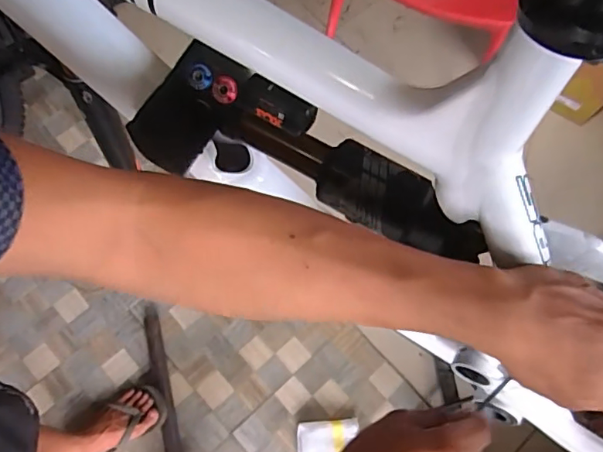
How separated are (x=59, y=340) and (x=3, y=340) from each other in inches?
5.29

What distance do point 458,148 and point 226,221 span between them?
0.142 meters

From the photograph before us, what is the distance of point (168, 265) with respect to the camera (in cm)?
29.8

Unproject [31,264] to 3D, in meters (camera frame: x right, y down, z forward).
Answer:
(-0.142, 0.020, 0.274)

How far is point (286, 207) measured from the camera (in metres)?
0.326

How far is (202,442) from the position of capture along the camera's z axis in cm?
122.8

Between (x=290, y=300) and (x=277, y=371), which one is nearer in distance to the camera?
(x=290, y=300)

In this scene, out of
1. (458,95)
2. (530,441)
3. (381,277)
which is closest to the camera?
(458,95)

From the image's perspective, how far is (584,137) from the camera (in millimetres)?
1582

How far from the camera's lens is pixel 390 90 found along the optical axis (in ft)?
1.061

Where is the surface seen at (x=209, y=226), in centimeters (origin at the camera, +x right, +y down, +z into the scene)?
(-5.2, 0.0, 29.7)

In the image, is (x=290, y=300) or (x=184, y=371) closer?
(x=290, y=300)

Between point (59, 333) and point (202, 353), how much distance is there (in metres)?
0.355

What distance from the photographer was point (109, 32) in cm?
45.6

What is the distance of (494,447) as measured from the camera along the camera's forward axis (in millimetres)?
1255

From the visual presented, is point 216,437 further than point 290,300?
Yes

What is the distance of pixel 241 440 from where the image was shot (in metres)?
1.242

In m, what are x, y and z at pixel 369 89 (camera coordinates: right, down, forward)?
(0.043, -0.085, 0.327)

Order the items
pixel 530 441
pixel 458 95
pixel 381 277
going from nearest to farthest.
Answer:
pixel 458 95 → pixel 381 277 → pixel 530 441

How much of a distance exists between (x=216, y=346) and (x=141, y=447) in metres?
0.277

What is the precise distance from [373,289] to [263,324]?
41.12 inches

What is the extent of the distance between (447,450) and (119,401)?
1.032m

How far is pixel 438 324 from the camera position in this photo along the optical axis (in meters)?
0.315
